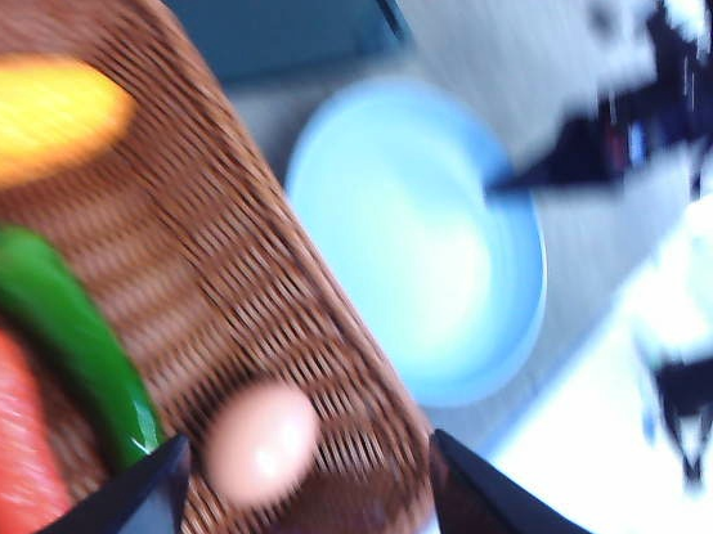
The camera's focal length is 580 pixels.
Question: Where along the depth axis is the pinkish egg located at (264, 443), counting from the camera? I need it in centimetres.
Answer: 25.0 centimetres

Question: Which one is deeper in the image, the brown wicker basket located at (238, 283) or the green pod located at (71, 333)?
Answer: the brown wicker basket

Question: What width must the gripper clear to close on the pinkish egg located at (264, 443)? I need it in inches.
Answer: 2.3 inches

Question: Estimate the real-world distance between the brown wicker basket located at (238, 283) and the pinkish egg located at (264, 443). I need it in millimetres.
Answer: 81 millimetres

